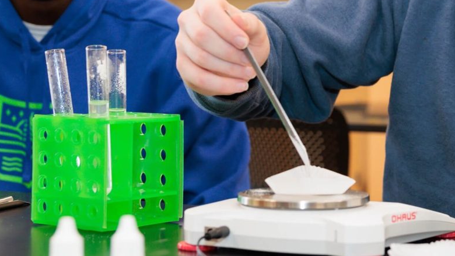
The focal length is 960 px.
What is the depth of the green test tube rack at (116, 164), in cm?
97.7
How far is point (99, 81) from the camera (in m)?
1.021
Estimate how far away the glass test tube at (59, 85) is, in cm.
104.0
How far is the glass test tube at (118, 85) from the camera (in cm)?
104.3
